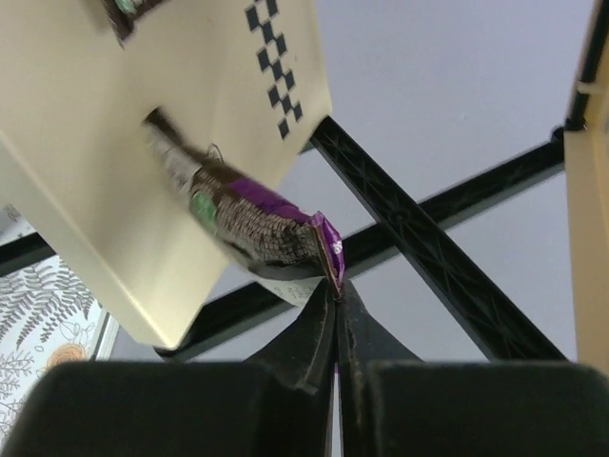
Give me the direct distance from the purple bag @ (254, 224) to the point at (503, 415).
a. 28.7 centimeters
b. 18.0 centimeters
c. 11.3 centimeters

c

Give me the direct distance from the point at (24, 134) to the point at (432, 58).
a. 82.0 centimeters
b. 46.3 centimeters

b

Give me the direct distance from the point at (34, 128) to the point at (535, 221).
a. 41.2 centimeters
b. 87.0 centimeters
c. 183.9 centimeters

a

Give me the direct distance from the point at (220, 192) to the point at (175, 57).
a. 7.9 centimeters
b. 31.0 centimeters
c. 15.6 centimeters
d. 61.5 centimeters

a

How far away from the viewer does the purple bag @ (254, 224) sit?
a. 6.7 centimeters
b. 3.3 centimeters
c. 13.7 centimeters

c

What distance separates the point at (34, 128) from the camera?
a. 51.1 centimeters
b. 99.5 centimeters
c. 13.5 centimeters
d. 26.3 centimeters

c

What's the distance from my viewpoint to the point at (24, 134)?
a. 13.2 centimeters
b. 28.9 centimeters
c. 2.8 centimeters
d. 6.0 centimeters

a

